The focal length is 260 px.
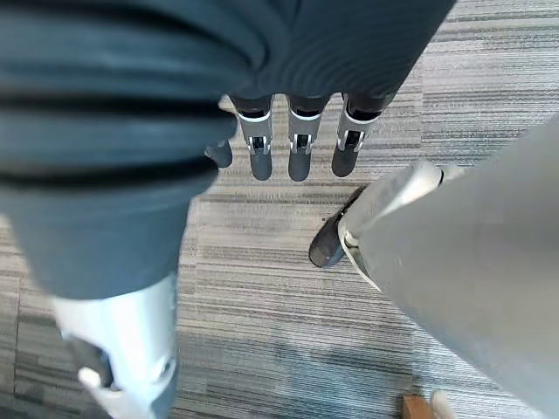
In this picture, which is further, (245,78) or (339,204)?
(339,204)

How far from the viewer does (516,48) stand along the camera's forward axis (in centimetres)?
48.7

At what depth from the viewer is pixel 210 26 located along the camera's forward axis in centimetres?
4.8

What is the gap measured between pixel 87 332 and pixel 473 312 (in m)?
0.117

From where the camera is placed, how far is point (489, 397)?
0.476 metres

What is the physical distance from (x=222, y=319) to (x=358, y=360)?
283 mm

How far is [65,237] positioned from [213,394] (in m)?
0.613

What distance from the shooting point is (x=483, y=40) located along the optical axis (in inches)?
19.72

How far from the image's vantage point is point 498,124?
19.32 inches

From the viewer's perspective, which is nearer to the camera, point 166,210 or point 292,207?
point 166,210

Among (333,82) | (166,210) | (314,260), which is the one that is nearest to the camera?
(166,210)

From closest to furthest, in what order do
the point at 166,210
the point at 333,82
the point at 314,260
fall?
the point at 166,210, the point at 333,82, the point at 314,260

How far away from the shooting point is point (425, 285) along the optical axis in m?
0.116

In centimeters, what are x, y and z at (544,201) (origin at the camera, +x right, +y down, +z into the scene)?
(7.2, -0.5, 6.8)

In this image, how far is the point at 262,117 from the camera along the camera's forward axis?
0.136 metres

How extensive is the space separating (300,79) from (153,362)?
0.092m

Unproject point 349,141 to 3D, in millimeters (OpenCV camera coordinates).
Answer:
(45, -46, 154)

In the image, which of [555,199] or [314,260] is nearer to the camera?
[555,199]

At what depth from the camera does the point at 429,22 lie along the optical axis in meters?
0.065

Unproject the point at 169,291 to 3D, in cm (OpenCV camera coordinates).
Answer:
(-2.9, 2.0, 7.5)

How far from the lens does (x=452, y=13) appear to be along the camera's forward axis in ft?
1.691

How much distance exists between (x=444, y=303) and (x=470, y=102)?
564 mm

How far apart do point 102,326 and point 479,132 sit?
2.095 feet
